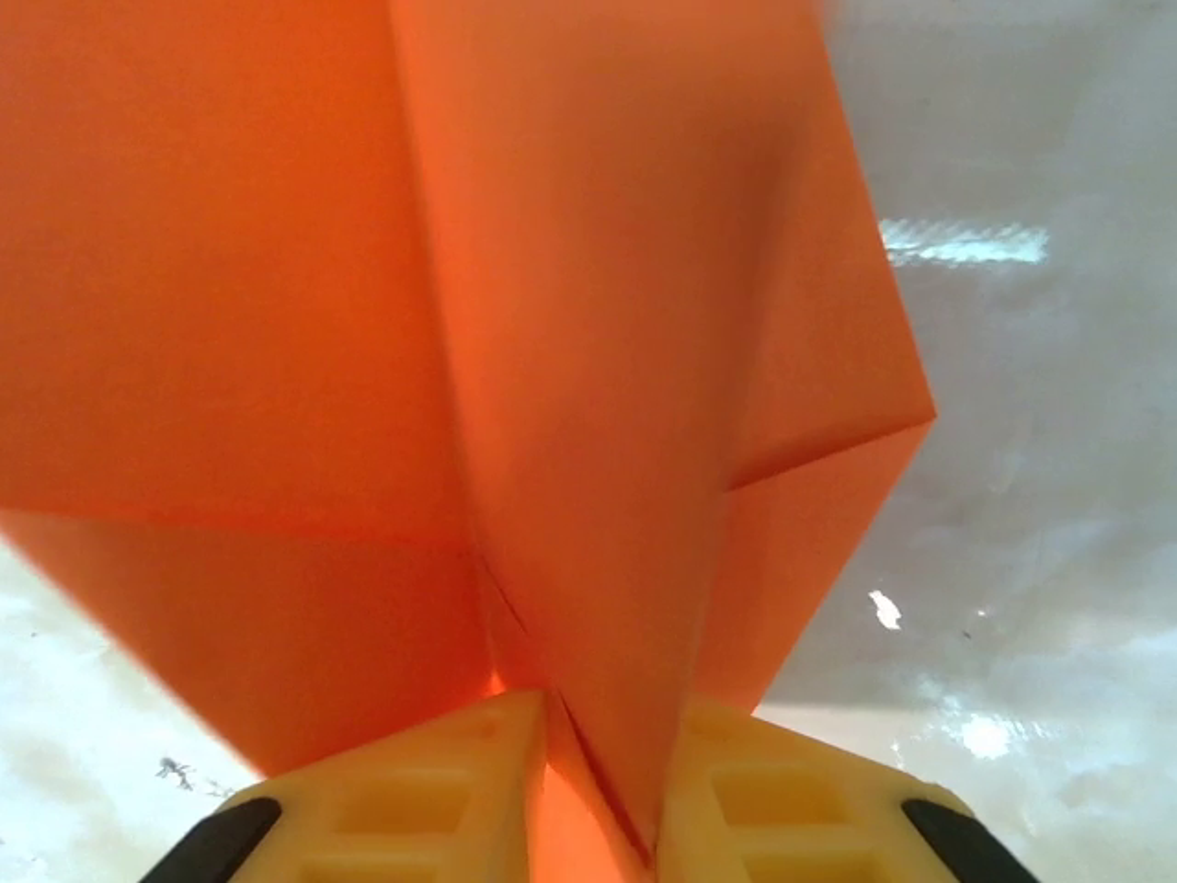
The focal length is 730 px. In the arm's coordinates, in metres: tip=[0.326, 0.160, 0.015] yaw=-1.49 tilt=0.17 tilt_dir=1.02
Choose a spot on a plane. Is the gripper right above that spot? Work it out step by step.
Plane: at (589, 332)
Spot straight below the gripper: (594, 722)
Offset right in the picture ~ 0.000 m
Offset up in the picture ~ 0.051 m
Picture right, in the arm's axes = (cos(yaw), sin(yaw)) = (cos(-1.49), sin(-1.49)) = (0.081, -0.997)
Picture up, in the arm's axes = (-sin(yaw), cos(yaw)) = (0.997, 0.081)
Move = offset right * picture right + offset up * picture up = 0.000 * (0.081, -0.997) + 0.051 * (0.997, 0.081) = (0.051, 0.004) m
Goal = tip + move = (0.326, 0.160) + (0.051, 0.004) = (0.377, 0.164) m
Distance to move = sqrt(0.051**2 + 0.004**2) = 0.051 m
Lined up (within 0.02 m)? 0.051 >= 0.02, so no
